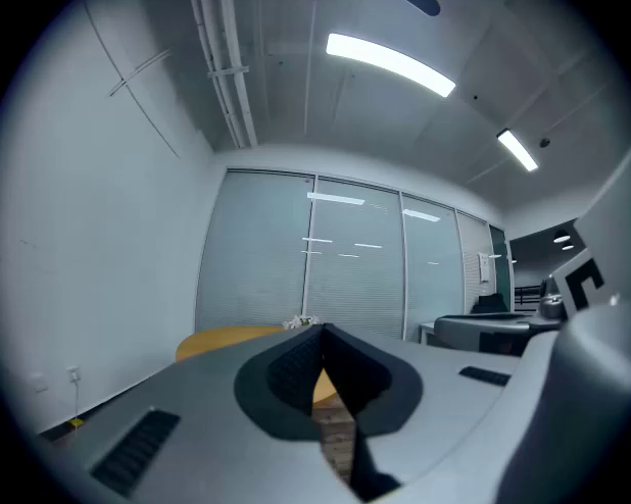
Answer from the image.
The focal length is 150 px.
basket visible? No
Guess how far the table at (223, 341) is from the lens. About 0.74 meters.
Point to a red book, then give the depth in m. I don't see the red book anywhere in the frame.
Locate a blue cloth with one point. I can't see the blue cloth here.
